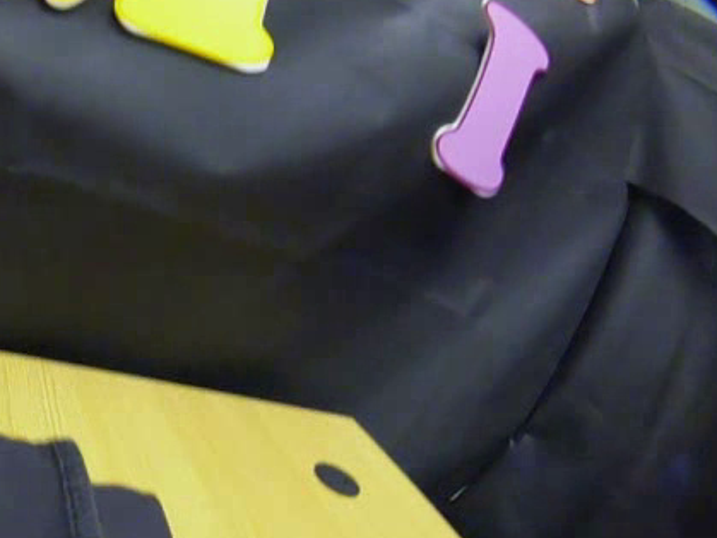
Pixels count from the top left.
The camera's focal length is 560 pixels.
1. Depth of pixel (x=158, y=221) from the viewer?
49.2 cm
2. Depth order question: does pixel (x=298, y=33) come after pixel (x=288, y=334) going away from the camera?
no
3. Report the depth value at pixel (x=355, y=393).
75.2 cm
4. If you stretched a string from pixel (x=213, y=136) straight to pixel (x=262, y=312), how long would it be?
22.7 cm
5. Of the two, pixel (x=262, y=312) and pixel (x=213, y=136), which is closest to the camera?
pixel (x=213, y=136)
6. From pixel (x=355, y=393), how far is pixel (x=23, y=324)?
46.1 cm
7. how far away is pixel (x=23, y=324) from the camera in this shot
43.7 cm
